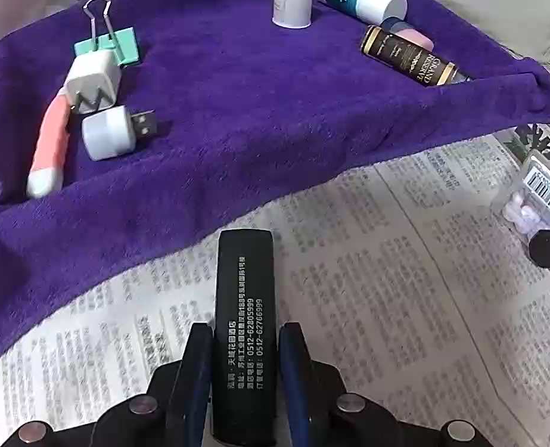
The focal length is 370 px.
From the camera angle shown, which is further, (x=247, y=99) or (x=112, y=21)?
(x=112, y=21)

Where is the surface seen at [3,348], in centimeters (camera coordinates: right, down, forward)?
(-10.9, 5.0, 11.2)

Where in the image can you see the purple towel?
[251, 114]

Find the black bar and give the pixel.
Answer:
(244,329)

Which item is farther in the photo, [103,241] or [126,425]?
[103,241]

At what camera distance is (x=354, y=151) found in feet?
0.50

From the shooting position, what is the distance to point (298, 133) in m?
0.14

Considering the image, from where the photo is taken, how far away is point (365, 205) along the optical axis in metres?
0.16

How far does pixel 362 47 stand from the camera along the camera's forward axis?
0.23 meters

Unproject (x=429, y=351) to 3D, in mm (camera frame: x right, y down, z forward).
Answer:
(60, 48, 125)

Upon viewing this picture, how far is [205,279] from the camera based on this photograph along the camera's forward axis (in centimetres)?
13.9

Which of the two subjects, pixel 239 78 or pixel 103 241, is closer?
pixel 103 241

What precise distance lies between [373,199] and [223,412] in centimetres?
11.2

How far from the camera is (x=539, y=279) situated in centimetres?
14.5

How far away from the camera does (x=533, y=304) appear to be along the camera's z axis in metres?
0.14

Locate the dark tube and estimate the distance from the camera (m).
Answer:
(415, 58), 0.210 m

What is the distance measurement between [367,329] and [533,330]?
82 millimetres

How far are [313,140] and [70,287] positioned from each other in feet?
0.37

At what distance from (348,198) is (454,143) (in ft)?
0.28

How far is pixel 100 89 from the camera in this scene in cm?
17.7
